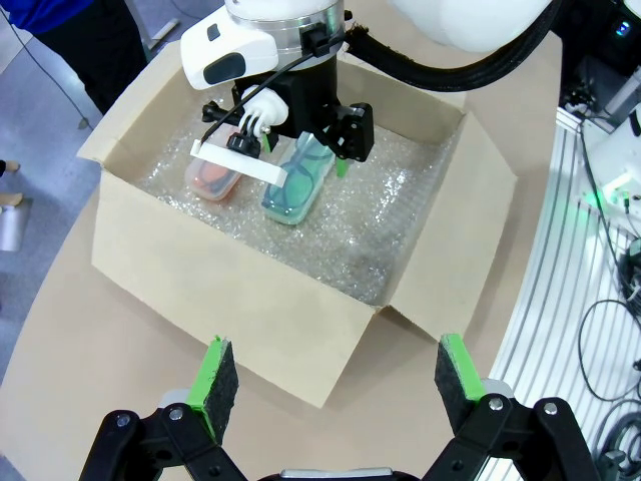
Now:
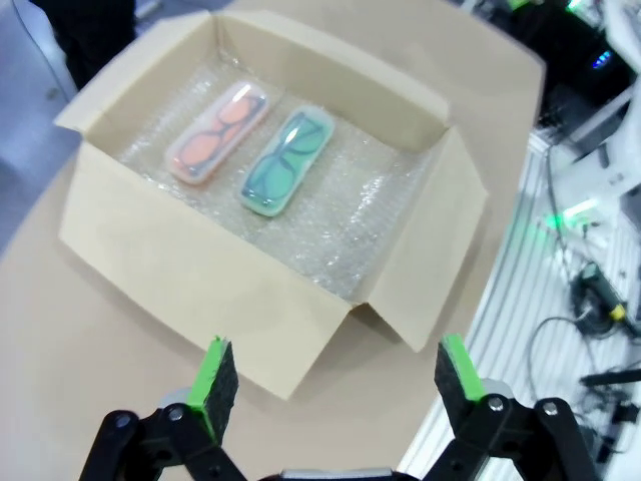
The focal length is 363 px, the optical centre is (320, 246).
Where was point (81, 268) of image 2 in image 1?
[115, 291]
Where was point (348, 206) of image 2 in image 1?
[371, 206]
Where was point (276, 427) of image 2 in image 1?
[313, 435]
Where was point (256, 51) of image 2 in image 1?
hidden
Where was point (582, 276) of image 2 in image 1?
[628, 253]
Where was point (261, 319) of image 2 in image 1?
[287, 329]
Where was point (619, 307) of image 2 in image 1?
out of view
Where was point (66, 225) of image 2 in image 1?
[96, 253]
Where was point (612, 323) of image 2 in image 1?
out of view
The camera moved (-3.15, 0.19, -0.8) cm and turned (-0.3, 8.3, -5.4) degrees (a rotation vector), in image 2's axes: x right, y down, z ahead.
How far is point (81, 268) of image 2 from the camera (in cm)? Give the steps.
In image 1: (115, 291)
Lens distortion: too large to triangulate
Depth ≈ 38.4 cm
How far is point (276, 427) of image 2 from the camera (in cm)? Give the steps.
In image 1: (313, 435)
Lens distortion: too large to triangulate
Depth ≈ 37.1 cm
